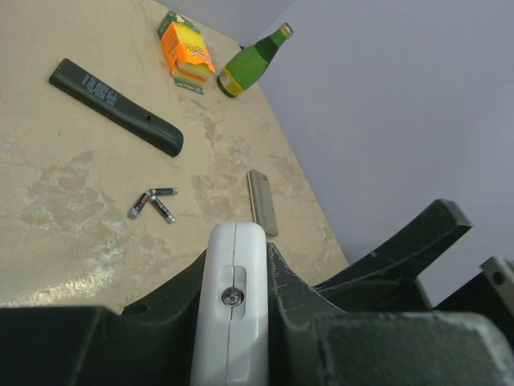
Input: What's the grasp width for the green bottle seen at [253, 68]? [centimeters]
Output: Approx. 5.9cm.
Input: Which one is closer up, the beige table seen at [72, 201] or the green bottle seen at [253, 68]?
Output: The beige table.
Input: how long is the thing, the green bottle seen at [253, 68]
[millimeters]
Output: Approx. 185mm.
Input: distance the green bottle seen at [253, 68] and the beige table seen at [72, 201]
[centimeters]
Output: Approx. 44.8cm.
